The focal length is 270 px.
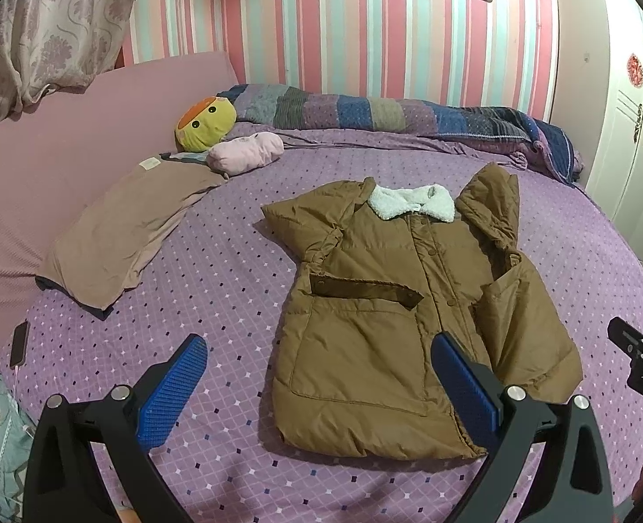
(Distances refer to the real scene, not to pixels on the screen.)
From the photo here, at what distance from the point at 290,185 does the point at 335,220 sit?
0.316 m

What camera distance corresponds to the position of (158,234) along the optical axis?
2.144ft

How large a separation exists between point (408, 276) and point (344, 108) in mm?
1000

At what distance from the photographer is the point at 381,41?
1211mm

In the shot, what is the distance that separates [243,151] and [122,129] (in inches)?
20.44

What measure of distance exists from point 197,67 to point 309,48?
701 millimetres

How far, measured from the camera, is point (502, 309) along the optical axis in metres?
0.380

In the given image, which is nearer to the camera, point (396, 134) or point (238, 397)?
point (238, 397)

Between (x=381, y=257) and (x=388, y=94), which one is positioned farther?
(x=388, y=94)

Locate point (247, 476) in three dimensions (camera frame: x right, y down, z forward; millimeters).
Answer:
(-97, 286, 265)

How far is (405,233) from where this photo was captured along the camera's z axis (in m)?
0.625

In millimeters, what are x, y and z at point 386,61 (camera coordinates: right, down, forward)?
(404, -1227, 1296)

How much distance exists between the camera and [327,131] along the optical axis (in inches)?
46.08

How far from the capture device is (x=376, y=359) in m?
0.369

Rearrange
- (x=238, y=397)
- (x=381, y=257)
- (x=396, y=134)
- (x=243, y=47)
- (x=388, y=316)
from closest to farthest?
(x=238, y=397) → (x=388, y=316) → (x=381, y=257) → (x=396, y=134) → (x=243, y=47)

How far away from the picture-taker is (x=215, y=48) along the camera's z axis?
4.354 feet

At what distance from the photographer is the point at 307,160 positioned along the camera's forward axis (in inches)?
40.57

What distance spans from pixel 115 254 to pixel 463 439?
80.1 centimetres

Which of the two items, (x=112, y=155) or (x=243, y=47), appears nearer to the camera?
(x=112, y=155)

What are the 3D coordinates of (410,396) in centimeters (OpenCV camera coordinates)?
(12.5, 18.8, 33.0)

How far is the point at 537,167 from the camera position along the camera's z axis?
1.036 metres

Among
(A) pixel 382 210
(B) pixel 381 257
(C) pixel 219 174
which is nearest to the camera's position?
(B) pixel 381 257

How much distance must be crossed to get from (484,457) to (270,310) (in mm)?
439
